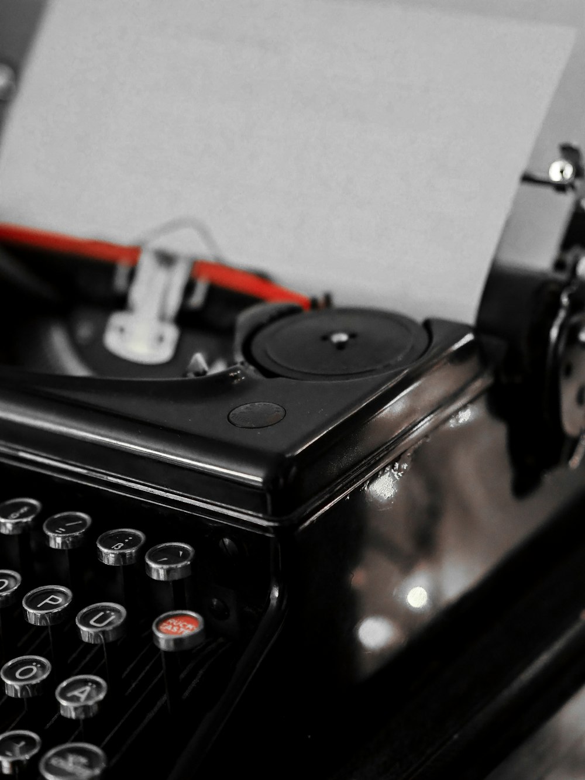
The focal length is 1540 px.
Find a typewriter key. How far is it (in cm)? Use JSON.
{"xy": [174, 643], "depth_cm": 40.1}
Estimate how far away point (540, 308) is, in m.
0.485
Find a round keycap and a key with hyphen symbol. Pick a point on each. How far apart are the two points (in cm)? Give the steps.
Round keycap: at (81, 696), depth ≈ 40.5 cm
Key with hyphen symbol: at (69, 543), depth ≈ 43.1 cm
Offset in the image plane ≈ 3.8 cm
Depth offset = 43.1 − 40.5 = 2.6 cm
Distance = √(offset in the image plane² + depth offset²) = √(3.8² + 2.6²) = 4.6 cm
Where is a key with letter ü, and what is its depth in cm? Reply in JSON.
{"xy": [105, 635], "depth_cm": 41.3}
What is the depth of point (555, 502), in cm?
53.7
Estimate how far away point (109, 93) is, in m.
0.590
